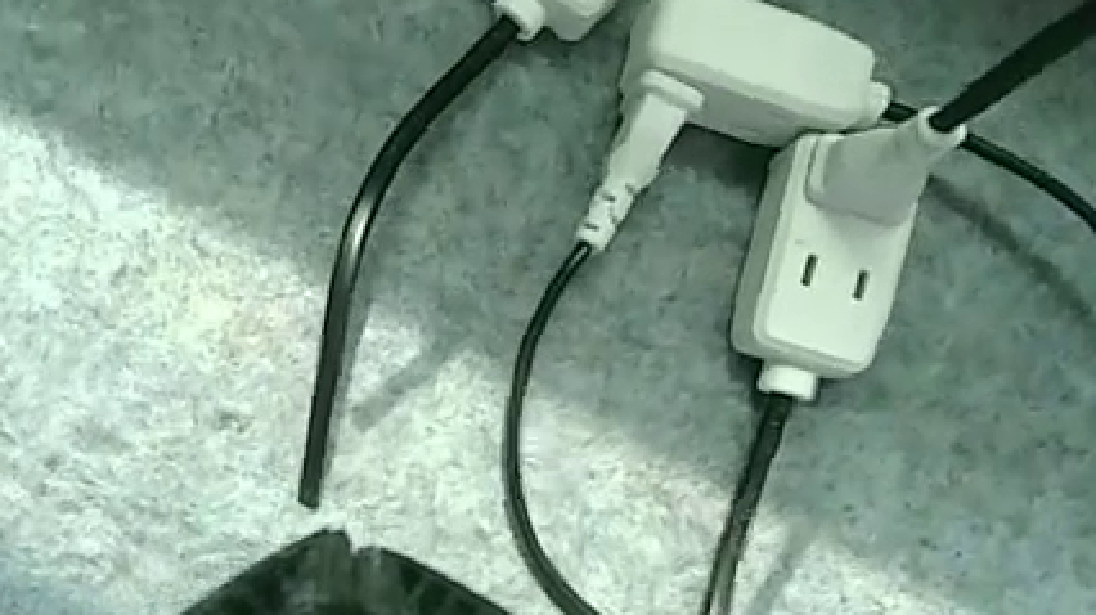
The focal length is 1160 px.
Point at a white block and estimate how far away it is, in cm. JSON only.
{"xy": [749, 57], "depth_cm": 24.1}
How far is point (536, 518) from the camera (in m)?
0.255
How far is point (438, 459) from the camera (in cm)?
25.4
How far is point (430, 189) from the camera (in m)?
0.260
